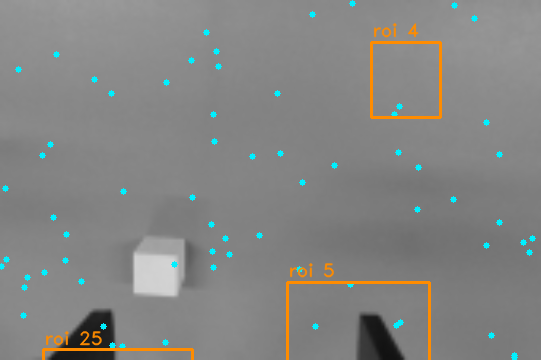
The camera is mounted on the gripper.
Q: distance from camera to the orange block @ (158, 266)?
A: 567mm or so.
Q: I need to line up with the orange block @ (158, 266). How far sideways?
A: Best guess: 134mm to the left.
